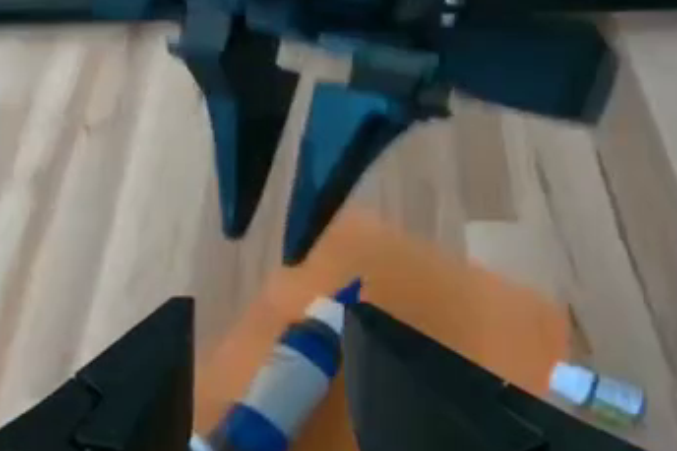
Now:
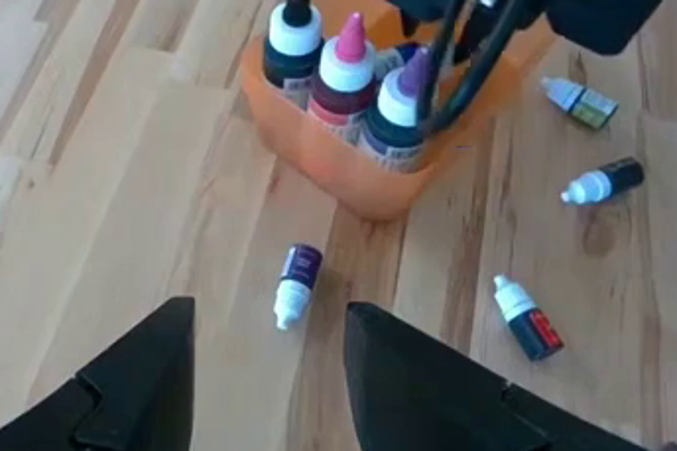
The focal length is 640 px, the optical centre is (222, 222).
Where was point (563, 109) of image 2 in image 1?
[575, 401]
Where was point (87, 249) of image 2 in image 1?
out of view
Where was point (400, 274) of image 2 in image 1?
out of view
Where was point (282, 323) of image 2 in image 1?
out of view
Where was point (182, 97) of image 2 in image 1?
out of view
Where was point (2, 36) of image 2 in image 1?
out of view
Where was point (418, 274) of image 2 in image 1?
out of view
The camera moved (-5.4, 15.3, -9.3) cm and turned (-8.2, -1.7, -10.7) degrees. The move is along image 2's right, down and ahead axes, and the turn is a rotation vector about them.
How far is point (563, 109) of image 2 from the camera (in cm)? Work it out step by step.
Match in image 1: (575, 401)
Lens distortion: small
Without the rotation = (575, 401) rotated by (8.2, 1.7, 10.7) degrees = (556, 370)
Disparity in y = 370 − 109 = 261 px
Pixels from centre = 370 − 222 = 148 px
Depth = (focal length × move down − pixels from centre × move ahead) / disparity = (640 × 15.3 − 148 × (-9.3)) / 261 = (9792 − (-1376.4)) / 261 = 11168.4 / 261 = 42.8 cm
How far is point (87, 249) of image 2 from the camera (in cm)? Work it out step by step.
Match in image 1: out of view, so can't triangulate
Depth ≈ 38.3 cm
